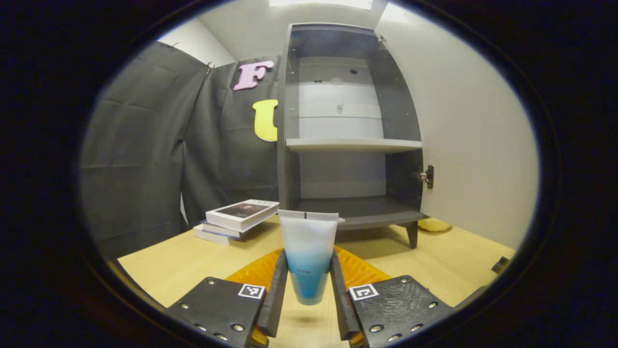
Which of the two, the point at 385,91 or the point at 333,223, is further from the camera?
the point at 385,91

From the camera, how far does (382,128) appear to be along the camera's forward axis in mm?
610

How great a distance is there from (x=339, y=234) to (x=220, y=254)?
440 millimetres

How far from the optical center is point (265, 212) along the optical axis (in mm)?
561

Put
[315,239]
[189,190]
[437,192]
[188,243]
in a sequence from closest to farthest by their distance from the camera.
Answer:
[315,239] < [437,192] < [188,243] < [189,190]

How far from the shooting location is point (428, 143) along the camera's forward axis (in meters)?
0.299

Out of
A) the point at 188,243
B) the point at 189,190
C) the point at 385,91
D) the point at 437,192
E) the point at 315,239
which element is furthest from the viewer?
the point at 189,190

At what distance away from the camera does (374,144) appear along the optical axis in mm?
336

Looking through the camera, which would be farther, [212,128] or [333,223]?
[212,128]

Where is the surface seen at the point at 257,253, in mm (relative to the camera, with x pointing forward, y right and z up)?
(415, -160, -285)

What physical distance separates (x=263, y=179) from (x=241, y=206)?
32.7 cm

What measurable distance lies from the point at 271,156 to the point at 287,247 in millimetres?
824

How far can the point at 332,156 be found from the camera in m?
0.621

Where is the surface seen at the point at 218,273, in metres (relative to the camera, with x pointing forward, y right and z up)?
(0.277, -0.234, -0.295)

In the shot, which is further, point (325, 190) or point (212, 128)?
point (212, 128)

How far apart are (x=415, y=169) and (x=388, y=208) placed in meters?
0.157

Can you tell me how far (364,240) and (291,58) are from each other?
778 millimetres

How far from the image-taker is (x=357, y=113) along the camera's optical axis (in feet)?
2.027

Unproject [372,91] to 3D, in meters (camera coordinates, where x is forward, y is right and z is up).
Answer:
(0.611, 0.323, 0.469)

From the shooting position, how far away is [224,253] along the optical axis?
0.385 meters

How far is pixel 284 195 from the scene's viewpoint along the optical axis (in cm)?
35.1

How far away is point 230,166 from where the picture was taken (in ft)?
2.920

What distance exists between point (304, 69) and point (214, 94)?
771 mm
